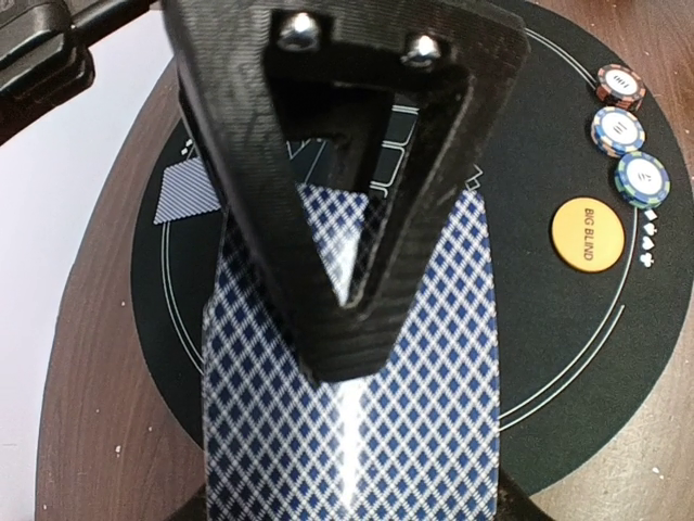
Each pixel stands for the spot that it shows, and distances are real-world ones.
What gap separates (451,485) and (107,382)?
0.34 meters

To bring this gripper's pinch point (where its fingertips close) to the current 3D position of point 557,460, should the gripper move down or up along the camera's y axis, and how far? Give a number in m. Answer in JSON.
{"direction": "down", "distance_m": 0.054}

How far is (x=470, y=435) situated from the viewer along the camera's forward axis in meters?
0.07

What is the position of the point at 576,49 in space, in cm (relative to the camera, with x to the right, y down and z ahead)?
(18.9, -19.1, 23.6)

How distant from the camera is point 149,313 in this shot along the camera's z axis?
11.15 inches

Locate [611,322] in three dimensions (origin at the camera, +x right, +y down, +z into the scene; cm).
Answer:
(15.0, 3.0, 17.8)

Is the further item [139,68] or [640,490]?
[139,68]

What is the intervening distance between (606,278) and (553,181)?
0.07 meters

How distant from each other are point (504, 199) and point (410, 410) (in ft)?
0.63

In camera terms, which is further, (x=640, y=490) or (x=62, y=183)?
(x=62, y=183)

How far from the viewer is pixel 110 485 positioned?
25.1 centimetres

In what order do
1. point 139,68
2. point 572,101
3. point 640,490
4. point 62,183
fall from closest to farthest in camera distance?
point 640,490 < point 572,101 < point 62,183 < point 139,68

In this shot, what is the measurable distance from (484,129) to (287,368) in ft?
0.19

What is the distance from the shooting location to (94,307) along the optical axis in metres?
0.32

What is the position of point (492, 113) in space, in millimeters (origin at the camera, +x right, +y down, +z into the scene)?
(25, -29, 61)

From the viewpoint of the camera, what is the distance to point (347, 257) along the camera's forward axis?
0.08 m

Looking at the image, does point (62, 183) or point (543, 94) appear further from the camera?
point (62, 183)

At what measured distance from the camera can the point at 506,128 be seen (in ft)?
0.77

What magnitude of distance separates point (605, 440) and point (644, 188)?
0.16 m

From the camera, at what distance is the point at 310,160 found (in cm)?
27.5

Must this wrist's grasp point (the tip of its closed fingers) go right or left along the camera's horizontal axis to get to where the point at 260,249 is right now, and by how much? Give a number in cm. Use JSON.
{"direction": "left", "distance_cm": 1.6}

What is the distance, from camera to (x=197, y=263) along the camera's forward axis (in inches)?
11.04

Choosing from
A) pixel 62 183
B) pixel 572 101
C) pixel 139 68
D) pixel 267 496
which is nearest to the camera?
pixel 267 496

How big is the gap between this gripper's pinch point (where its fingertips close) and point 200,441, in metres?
0.20

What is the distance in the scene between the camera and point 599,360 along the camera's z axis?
0.17 m

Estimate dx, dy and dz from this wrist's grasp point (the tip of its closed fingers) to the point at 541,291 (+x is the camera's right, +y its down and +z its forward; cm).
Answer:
(10.8, -4.1, 10.4)

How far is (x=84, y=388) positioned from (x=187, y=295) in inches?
6.97
